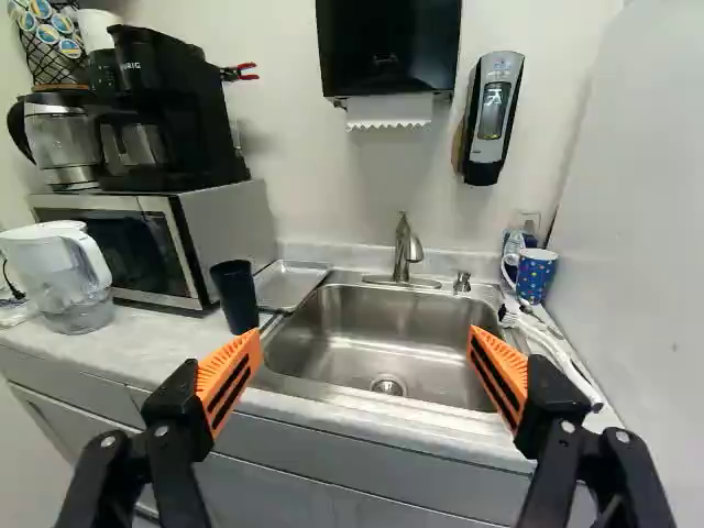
<question>If a tape measure were stretched from the silver faucet to the blue dotted mug, which way would it unroll in the image, right or left?</question>
<answer>right</answer>
<question>Turned upside down by a half turn, would the image show the dark cup in its right half?</question>
<answer>yes</answer>
<question>If someone behind the camera can't find the soap dispenser, should I say check to the right or left of the dark cup?</question>
<answer>right</answer>
